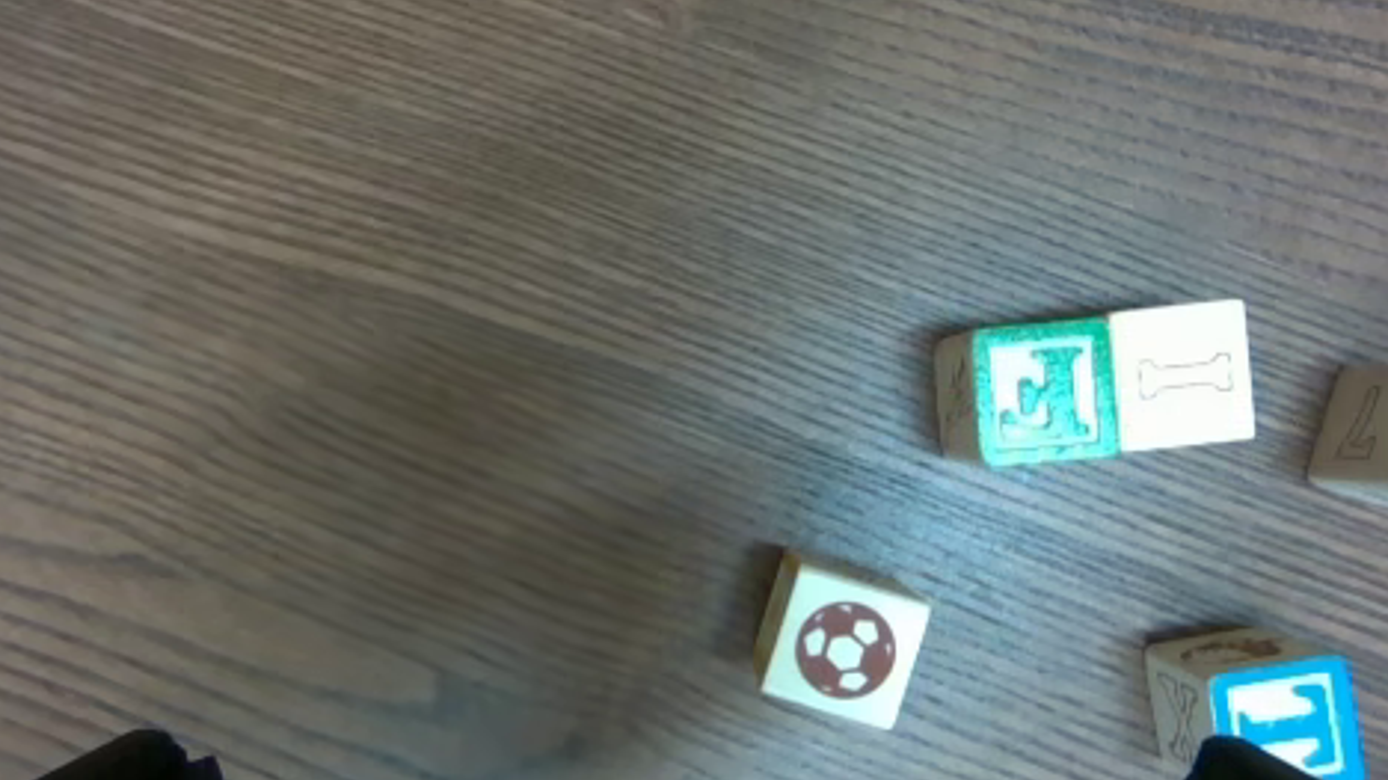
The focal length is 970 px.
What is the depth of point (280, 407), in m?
0.24
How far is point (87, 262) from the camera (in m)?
0.24
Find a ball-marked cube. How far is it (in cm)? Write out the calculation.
Location: (840, 639)
Opposite edges: (766, 618), (914, 663)
Size in the image = sqrt((914 - 766)^2 + (663 - 618)^2) = 155 px
True size ≈ 3.3 cm
Distance = focal length * true size / size in the image = 970 * 3.3 / 155 = 20.7 cm
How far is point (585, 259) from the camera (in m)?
0.24
